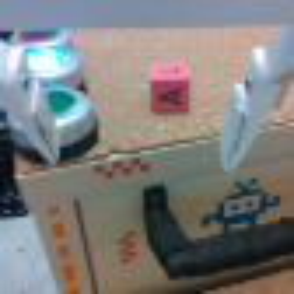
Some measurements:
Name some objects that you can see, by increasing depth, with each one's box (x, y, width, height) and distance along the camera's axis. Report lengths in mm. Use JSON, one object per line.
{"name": "blue lit push button", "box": [10, 88, 88, 76], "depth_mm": 292}
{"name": "green push button", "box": [49, 91, 28, 25], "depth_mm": 317}
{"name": "pink letter block", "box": [150, 63, 39, 49], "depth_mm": 335}
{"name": "wooden drawer", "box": [21, 126, 273, 168], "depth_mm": 346}
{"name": "blue lit push button", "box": [24, 46, 64, 45], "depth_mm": 348}
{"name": "blue lit push button", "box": [10, 28, 64, 21], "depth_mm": 414}

